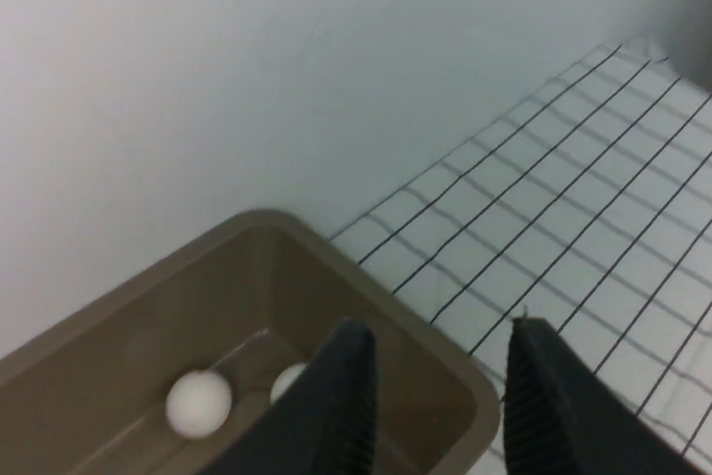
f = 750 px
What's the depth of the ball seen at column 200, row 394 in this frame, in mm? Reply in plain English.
From where the picture was taken, the ball seen at column 200, row 394 is about 477 mm away.

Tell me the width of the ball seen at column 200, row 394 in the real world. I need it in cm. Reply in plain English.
For the ball seen at column 200, row 394, the width is 4.0 cm.

